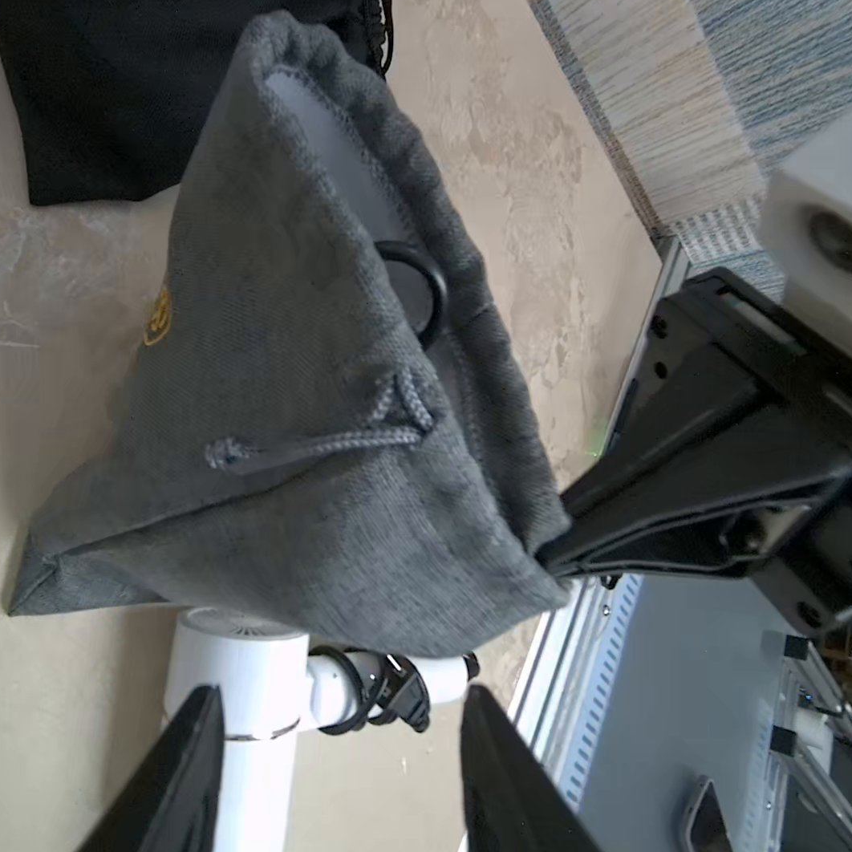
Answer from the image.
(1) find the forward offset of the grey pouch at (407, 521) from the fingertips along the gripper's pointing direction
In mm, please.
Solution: Approx. 33mm.
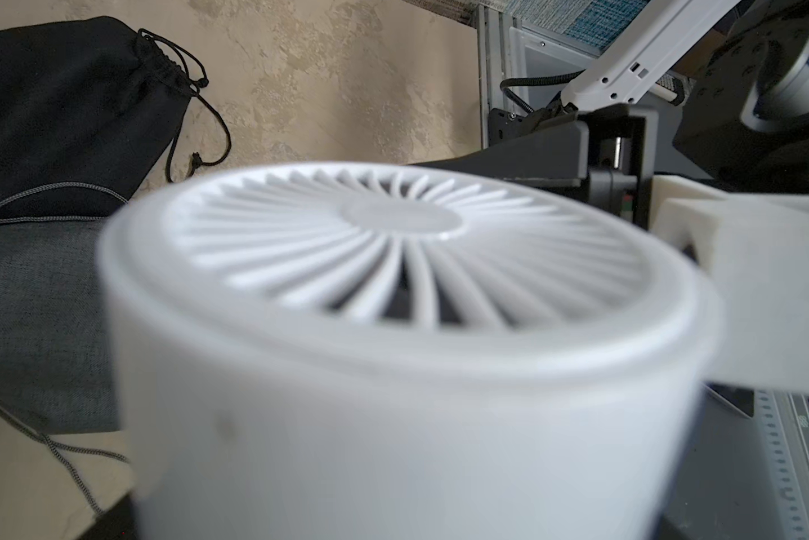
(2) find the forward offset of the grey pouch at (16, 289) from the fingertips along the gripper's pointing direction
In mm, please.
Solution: Approx. 171mm.
